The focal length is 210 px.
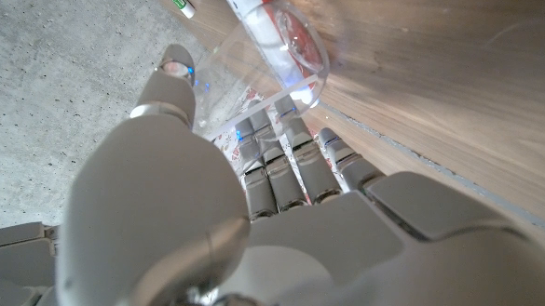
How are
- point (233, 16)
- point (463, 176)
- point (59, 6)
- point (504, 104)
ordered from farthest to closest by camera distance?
point (59, 6), point (233, 16), point (463, 176), point (504, 104)

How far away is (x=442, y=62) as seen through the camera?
0.337 feet

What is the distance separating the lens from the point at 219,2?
24.0 cm

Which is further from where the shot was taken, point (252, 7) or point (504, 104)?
point (252, 7)

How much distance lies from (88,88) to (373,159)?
0.776 m

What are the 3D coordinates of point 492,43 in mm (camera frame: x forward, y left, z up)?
(81, -79, 36)

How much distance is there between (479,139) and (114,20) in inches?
30.55

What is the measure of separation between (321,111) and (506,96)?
247 mm

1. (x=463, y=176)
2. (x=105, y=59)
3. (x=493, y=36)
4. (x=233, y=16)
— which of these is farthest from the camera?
(x=105, y=59)

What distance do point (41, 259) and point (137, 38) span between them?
24.97 inches

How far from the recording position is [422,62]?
11.1 cm

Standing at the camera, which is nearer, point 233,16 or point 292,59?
point 292,59

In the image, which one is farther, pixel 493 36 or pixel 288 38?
pixel 288 38

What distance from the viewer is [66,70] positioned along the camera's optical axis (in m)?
0.543

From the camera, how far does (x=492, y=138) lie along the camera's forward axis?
122mm

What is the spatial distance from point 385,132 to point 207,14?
0.989 ft

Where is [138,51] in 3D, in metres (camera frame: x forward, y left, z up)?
(0.620, 0.413, 0.286)

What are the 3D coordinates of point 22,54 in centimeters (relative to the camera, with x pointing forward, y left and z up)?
(48.4, 62.1, 22.5)

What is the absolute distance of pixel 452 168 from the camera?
19.0 cm

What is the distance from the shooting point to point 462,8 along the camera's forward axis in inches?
3.07

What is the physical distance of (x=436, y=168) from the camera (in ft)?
0.701

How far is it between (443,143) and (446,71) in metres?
0.079

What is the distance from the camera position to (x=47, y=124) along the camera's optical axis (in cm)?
56.9
